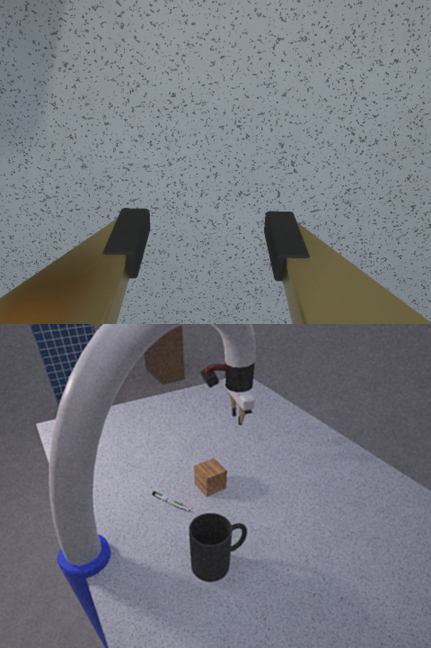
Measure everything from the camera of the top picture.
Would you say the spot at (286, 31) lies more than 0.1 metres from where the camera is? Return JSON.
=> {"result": true}
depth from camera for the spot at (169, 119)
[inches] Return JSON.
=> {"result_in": 8.3}
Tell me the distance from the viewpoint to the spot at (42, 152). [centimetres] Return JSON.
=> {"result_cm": 22.0}
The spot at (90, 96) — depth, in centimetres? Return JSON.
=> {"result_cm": 20.7}
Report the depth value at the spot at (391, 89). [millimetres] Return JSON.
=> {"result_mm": 202}
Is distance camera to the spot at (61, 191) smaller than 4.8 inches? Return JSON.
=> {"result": false}
